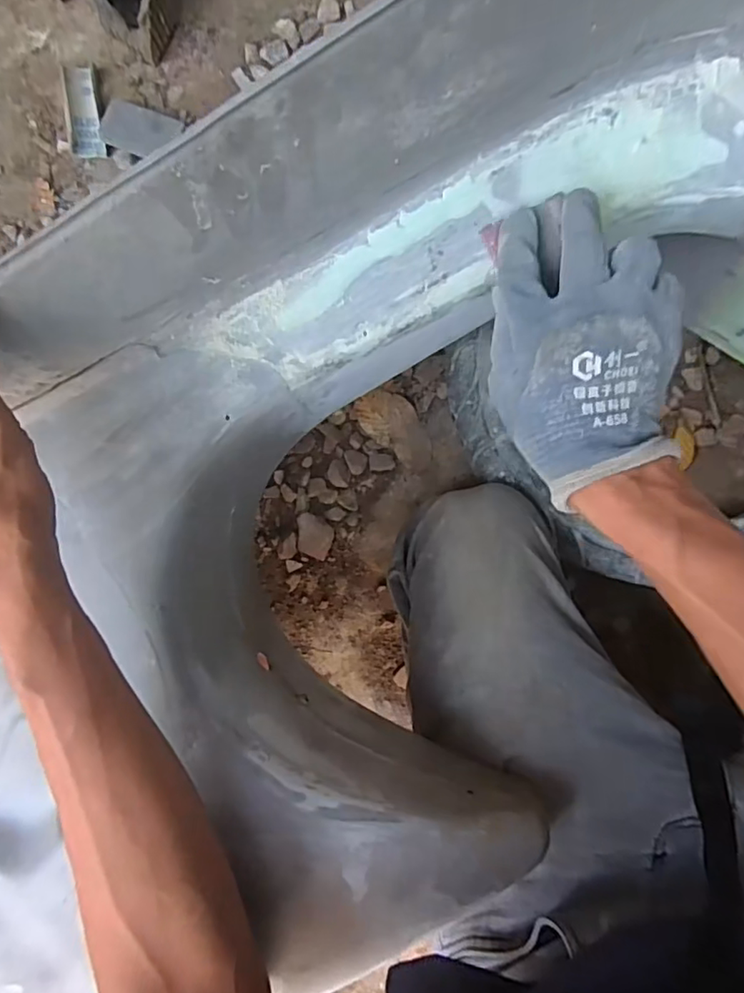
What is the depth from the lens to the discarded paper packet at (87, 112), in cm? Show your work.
Edge pixels: (76, 66), (90, 159)
Physical size across the view ≈ 12.2 cm
Size in the image = √((90 - 76)² + (159 - 66)²) = 94 px
Focal length ≈ 560 px
Depth = focal length · physical size / size in the image = 560 · 12.2 / 94 = 72.7 cm
